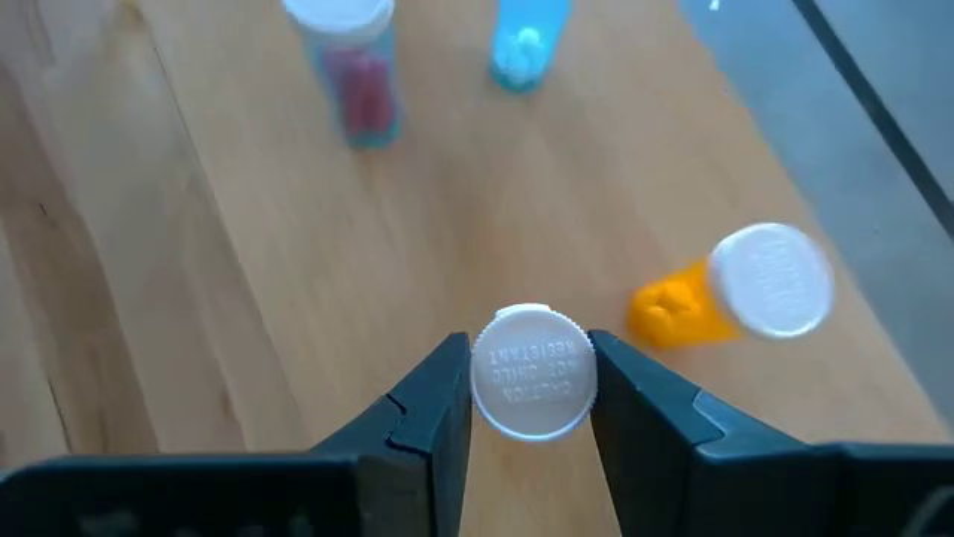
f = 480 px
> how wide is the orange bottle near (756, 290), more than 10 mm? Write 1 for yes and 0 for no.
1
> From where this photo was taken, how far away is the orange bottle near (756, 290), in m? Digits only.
0.106
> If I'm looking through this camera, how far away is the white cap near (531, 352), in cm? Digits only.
9.4
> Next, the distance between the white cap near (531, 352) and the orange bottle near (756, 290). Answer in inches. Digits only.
2.1
